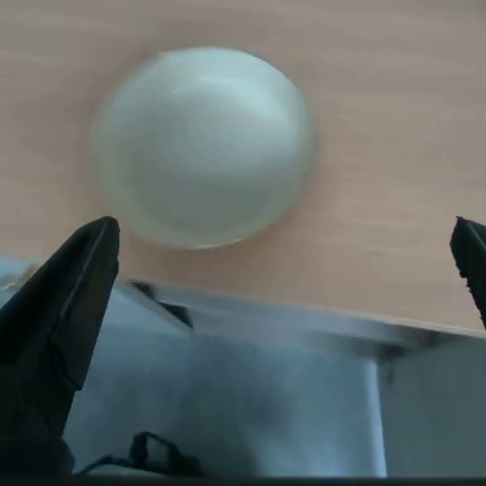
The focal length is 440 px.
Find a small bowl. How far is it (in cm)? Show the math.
Location: (205, 137)
Edge pixels: (95, 165), (315, 128)
Size in the image = sqrt((315 - 95)^2 + (165 - 128)^2) = 223 px
Real size ≈ 14.7 cm
Depth = focal length * real size / size in the image = 440 * 14.7 / 223 = 29.0 cm
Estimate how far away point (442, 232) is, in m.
0.284
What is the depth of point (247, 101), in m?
0.314
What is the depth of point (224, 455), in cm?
91.1
